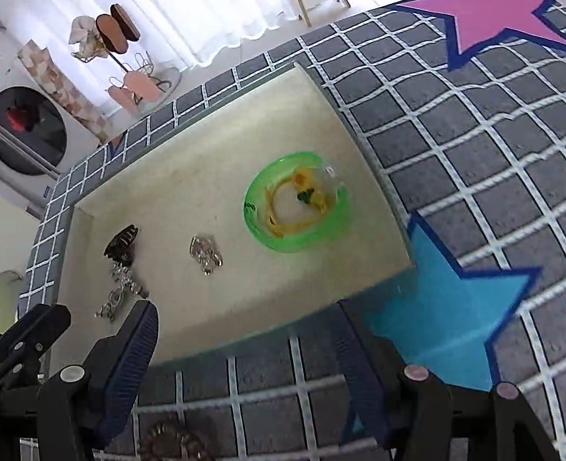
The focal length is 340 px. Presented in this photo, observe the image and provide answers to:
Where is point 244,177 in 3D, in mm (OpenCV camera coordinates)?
(-31, -43, 269)

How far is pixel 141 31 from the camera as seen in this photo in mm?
1481

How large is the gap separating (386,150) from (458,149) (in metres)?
0.053

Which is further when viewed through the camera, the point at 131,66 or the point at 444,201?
the point at 131,66

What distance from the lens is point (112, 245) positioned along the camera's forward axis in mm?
275

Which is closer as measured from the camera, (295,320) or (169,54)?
(295,320)

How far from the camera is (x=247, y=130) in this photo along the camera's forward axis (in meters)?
0.297

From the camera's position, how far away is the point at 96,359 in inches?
2.97

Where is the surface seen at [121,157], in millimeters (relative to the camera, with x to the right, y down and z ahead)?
(-206, -94, 391)

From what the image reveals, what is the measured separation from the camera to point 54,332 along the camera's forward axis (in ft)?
0.574

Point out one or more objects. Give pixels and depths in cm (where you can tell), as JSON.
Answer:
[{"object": "braided brown ring", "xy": [177, 449]}, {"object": "checked mat", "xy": [524, 176], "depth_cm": 17.2}]

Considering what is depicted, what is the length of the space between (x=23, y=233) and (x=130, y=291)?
0.968 meters

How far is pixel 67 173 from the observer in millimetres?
452

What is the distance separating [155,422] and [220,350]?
8.7 centimetres

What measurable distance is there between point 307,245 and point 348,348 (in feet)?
0.380

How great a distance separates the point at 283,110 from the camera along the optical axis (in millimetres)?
289

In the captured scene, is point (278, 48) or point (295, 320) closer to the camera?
point (295, 320)

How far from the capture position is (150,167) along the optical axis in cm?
31.5
